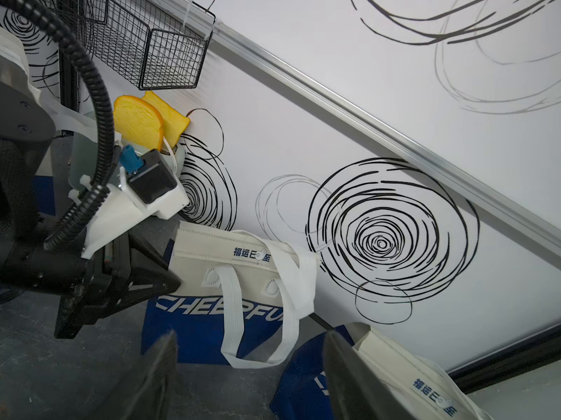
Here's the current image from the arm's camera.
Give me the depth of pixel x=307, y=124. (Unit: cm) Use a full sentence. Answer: From the viewpoint of this photo, pixel x=307, y=124 is 49.7 cm away.
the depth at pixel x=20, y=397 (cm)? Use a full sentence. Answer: Pixel x=20, y=397 is at a depth of 26.2 cm.
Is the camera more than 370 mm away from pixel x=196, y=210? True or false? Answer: True
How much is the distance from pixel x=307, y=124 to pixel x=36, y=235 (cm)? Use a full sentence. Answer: Pixel x=307, y=124 and pixel x=36, y=235 sit about 45.3 cm from each other.
